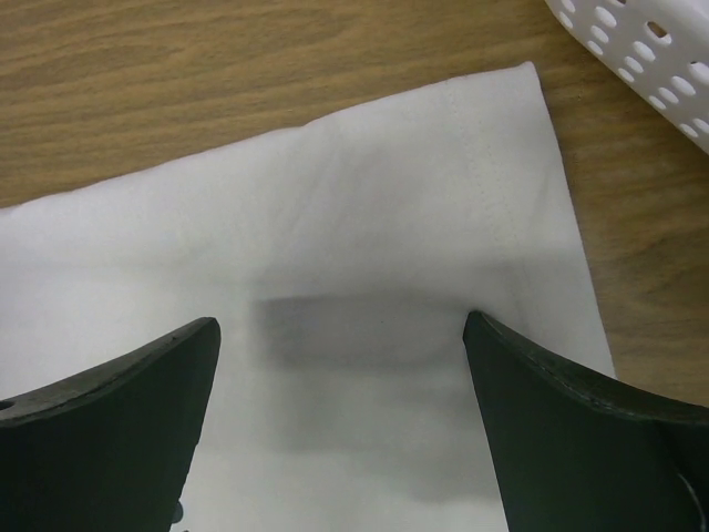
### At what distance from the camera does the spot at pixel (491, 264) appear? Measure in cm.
approx. 14.8 centimeters

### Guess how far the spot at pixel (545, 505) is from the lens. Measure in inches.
approx. 3.5 inches

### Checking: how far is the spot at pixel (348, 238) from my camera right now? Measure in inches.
approx. 6.2 inches

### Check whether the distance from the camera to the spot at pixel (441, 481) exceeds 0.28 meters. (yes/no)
no

